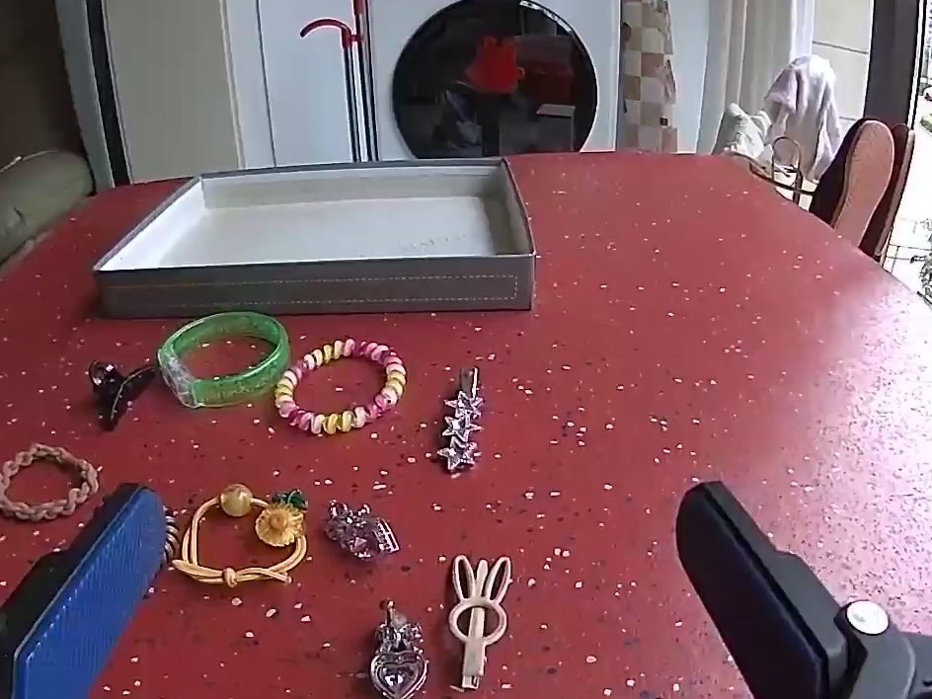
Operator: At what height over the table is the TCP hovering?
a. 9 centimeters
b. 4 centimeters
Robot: a. 9 centimeters
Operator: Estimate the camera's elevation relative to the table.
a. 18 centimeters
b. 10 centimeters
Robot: a. 18 centimeters
